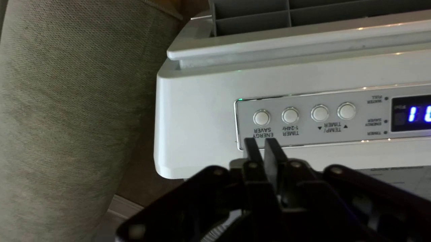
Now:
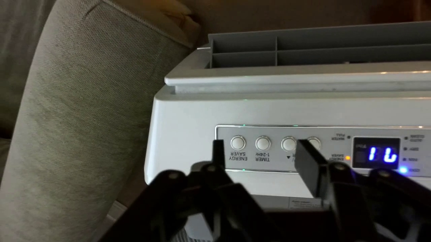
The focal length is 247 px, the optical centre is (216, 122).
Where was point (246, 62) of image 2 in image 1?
[256, 25]
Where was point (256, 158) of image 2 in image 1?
[283, 133]
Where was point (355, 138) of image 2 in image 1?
[393, 99]
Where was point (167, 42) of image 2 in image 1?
[156, 14]
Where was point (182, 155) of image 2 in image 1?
[197, 138]
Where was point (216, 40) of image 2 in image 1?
[218, 4]
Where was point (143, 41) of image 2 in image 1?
[129, 14]
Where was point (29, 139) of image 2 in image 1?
[11, 140]
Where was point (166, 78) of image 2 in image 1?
[169, 52]
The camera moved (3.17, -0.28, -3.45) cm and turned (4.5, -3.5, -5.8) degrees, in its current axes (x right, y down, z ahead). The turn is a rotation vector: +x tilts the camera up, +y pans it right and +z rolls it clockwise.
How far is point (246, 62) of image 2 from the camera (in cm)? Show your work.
Match in image 1: (256, 25)
Lens distortion: small
Without the rotation = (256, 25) rotated by (-4.5, 3.5, 5.8) degrees = (279, 51)
Disparity in x = 279 - 246 = 33 px
Pixels from centre = 279 - 216 = 63 px
Depth = (focal length · move right - pixels from centre · move ahead) / disparity = (247 · 3.17 - 63 · (-3.45)) / 33 = (782.99 - (-217.35)) / 33 = 1000.34 / 33 = 30.3 cm
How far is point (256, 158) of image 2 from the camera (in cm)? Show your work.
Match in image 1: (283, 133)
Lens distortion: small
Without the rotation = (283, 133) rotated by (-4.5, 3.5, 5.8) degrees = (298, 161)
Disparity in x = 298 - 256 = 42 px
Pixels from centre = 298 - 216 = 82 px
Depth = (focal length · move right - pixels from centre · move ahead) / disparity = (247 · 3.17 - 82 · (-3.45)) / 42 = (782.99 - (-282.9)) / 42 = 1065.89 / 42 = 25.4 cm
